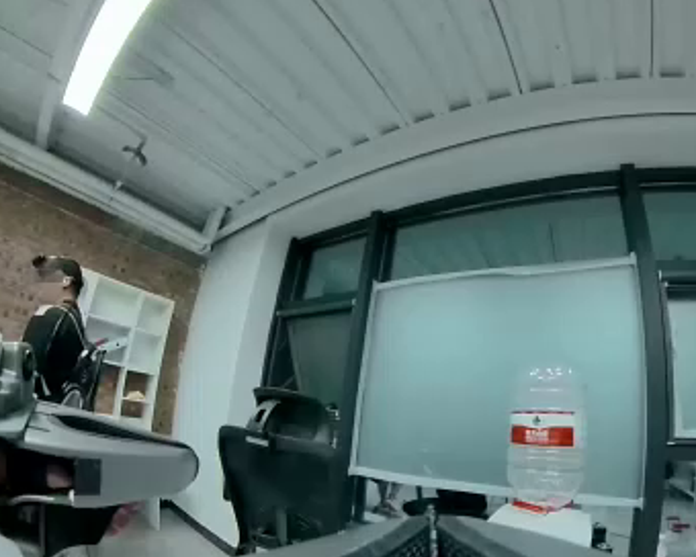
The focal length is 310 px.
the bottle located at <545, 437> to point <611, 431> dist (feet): 2.3
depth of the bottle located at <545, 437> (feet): 2.0
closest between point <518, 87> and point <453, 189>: point <518, 87>
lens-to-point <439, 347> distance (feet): 5.4
